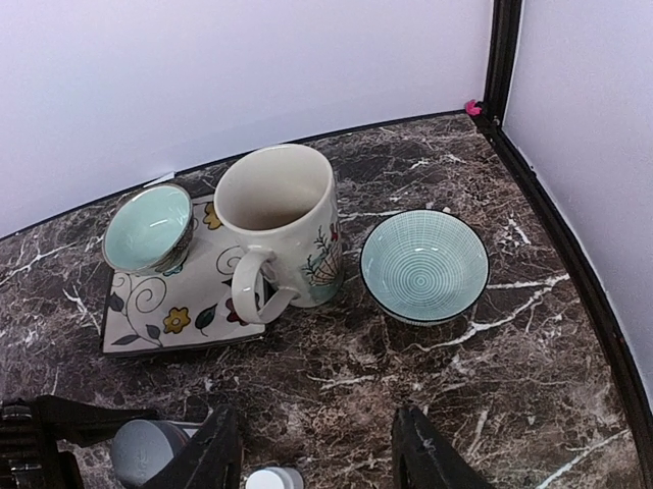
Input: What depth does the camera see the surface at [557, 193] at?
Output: The depth of the surface at [557, 193] is 0.401 m.
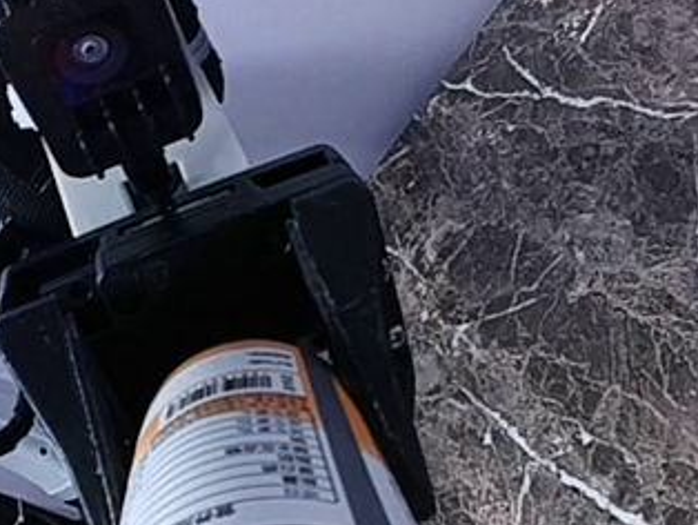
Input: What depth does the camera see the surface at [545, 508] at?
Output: The depth of the surface at [545, 508] is 0.402 m.
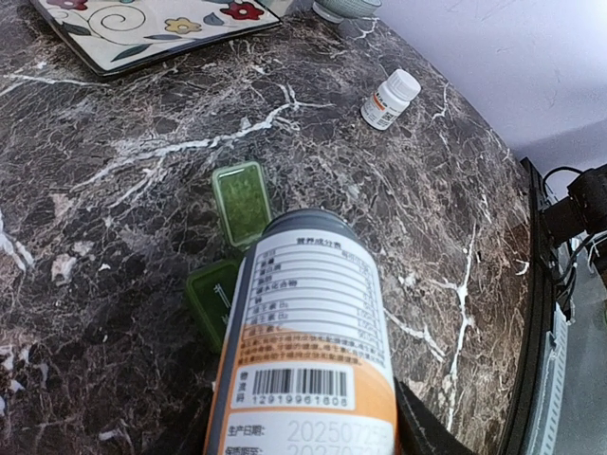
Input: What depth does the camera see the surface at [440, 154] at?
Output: The depth of the surface at [440, 154] is 0.346 m.
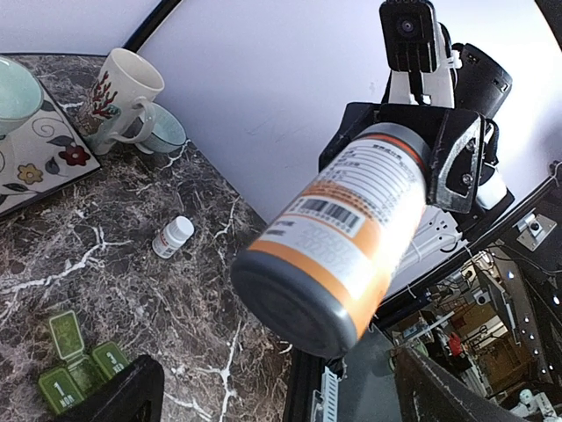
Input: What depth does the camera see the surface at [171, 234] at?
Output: The depth of the surface at [171, 234] is 0.366 m.
